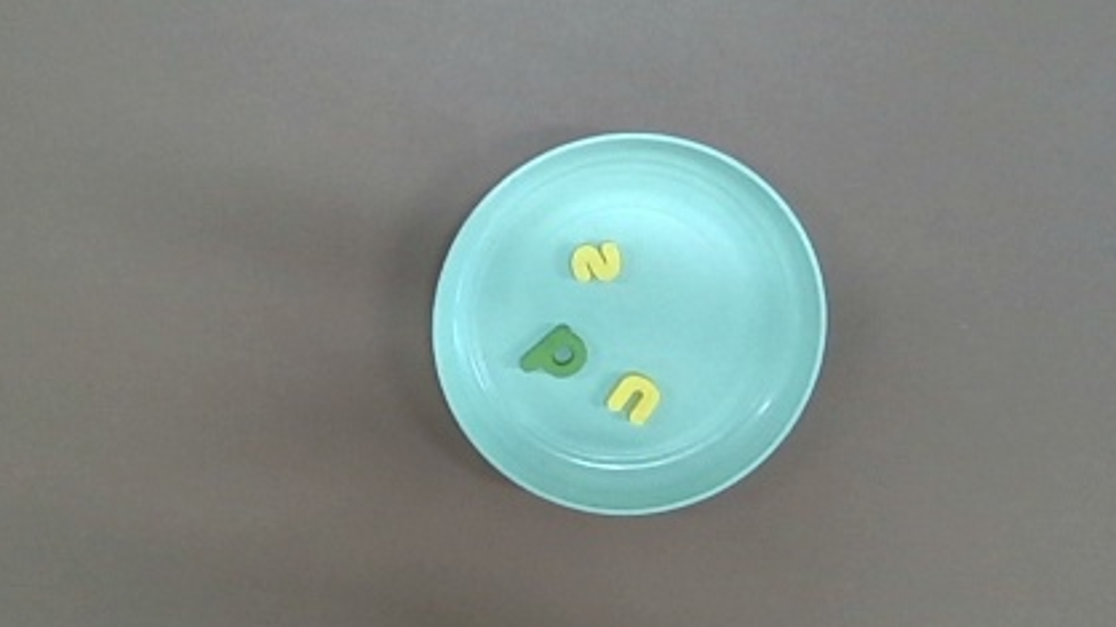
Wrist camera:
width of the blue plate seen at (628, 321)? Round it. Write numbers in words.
Twenty centimetres.

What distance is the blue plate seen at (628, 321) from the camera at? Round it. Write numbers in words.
Fifty-four centimetres.

